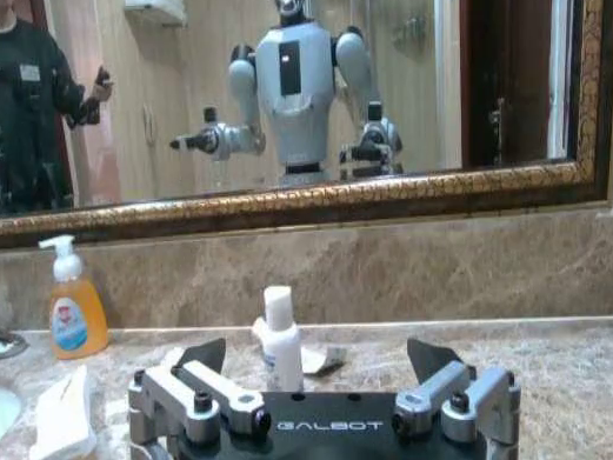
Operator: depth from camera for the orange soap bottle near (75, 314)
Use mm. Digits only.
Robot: 630
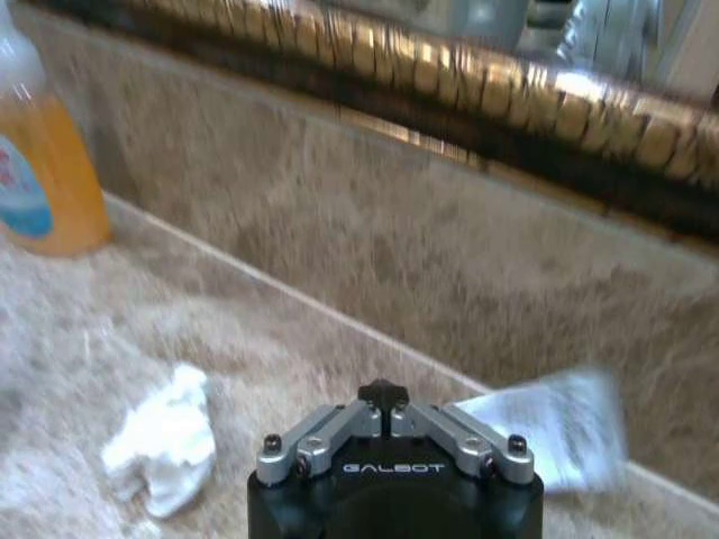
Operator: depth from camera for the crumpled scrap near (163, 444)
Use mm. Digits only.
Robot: 195
